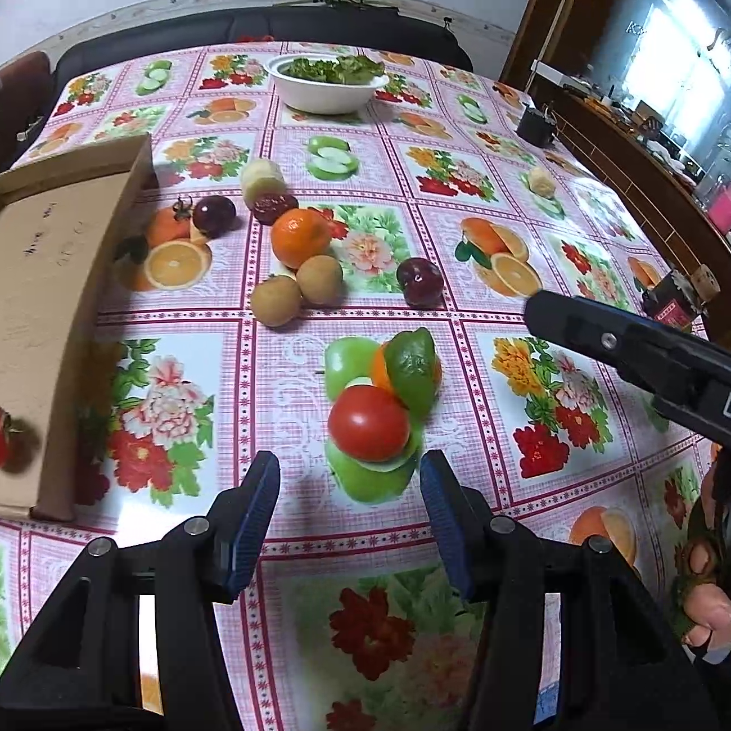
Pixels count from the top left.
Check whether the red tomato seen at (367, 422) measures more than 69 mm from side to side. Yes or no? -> no
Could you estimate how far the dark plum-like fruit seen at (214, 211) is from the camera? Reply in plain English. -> Somewhere near 197 mm.
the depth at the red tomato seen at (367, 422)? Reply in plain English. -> Depth: 138 mm.
